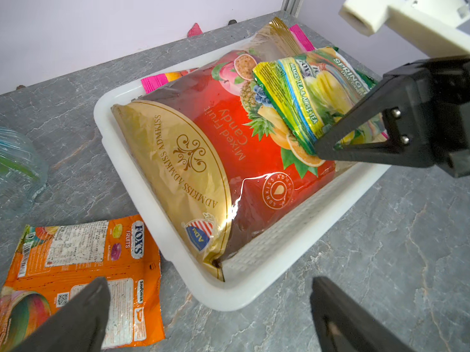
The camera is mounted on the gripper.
Which half of the photo, left or right, would you crop off to get rid of the part of the orange candy bag @ (84, 259)? Answer: left
If the frame stays fixed, which way must the picture move to put the white basket @ (144, 189) in the centre, right or left? Answer: right
